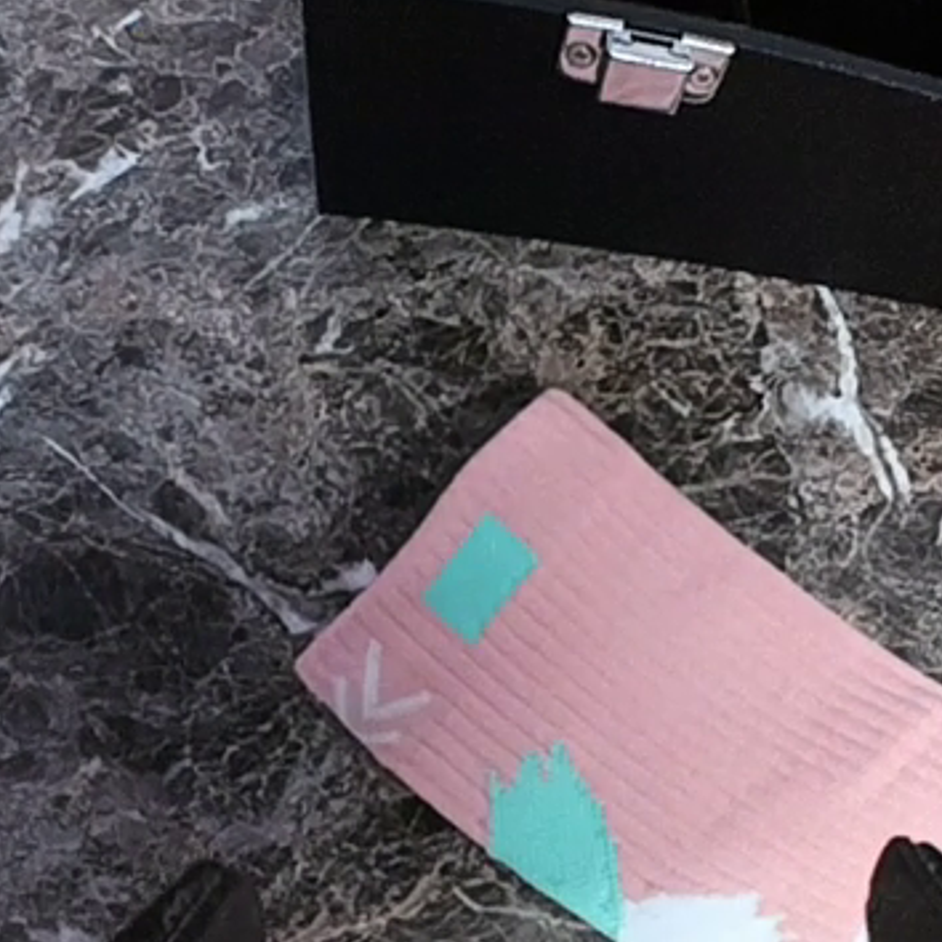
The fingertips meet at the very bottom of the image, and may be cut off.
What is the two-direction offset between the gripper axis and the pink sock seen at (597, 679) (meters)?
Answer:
You'd move 0.008 m to the right and 0.034 m down.
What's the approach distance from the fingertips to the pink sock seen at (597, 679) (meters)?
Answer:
About 0.079 m along the axis.
